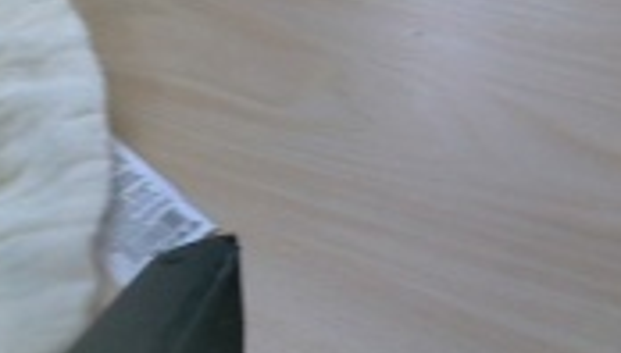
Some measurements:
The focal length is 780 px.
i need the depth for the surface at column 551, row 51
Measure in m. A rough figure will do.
Depth: 0.23 m.

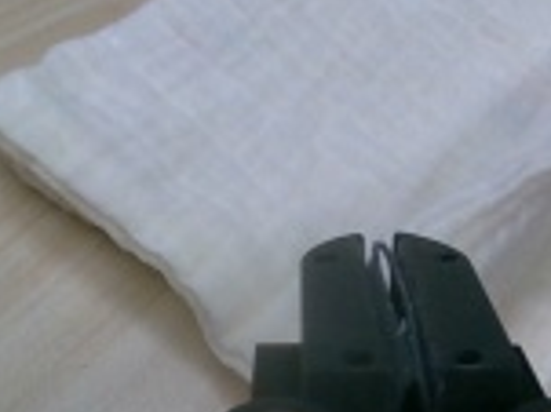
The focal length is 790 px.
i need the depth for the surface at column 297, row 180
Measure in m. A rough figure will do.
Depth: 0.18 m.

